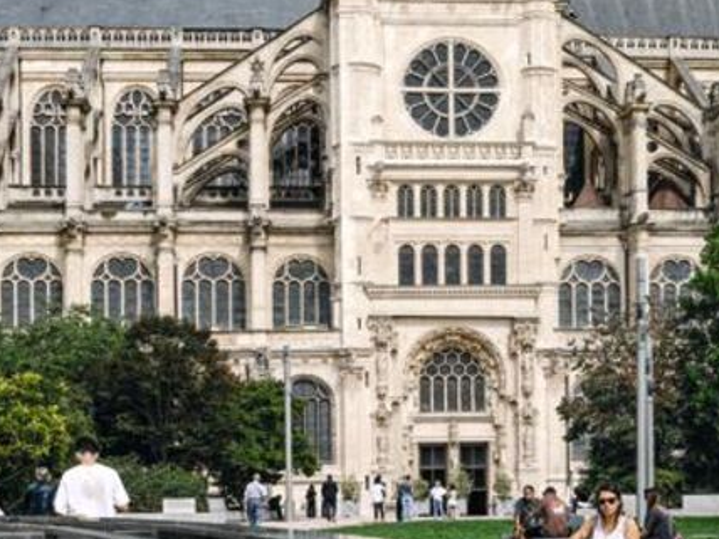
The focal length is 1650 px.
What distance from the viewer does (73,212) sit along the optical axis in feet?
182

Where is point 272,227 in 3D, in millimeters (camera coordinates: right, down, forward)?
(-2859, -1380, 55257)

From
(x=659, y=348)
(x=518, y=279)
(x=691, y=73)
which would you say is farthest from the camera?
(x=691, y=73)

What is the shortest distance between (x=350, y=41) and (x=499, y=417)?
13.4 m

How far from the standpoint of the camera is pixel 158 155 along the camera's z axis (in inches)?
2156

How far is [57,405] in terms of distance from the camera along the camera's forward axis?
128ft

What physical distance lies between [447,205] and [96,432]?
16.0 metres

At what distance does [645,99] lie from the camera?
56.6 metres

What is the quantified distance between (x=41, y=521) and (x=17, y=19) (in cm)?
5951

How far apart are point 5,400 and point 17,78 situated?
93.1ft

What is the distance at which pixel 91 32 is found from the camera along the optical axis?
6429 centimetres

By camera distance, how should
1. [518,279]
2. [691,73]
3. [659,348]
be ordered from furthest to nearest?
1. [691,73]
2. [518,279]
3. [659,348]

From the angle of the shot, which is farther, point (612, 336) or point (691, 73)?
point (691, 73)

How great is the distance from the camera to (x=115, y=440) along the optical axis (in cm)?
4405

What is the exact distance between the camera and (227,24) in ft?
221

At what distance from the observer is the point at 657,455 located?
41.3 metres

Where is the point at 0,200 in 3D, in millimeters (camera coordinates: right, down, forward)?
(-12322, -2342, 57773)

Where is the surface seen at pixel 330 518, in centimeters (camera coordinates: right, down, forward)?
(-77, 655, 4334)

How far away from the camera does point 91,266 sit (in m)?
55.6

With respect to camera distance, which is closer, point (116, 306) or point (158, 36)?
point (116, 306)

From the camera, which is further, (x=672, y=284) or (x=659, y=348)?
(x=672, y=284)

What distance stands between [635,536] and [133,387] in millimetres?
34547

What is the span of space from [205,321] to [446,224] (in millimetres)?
8667
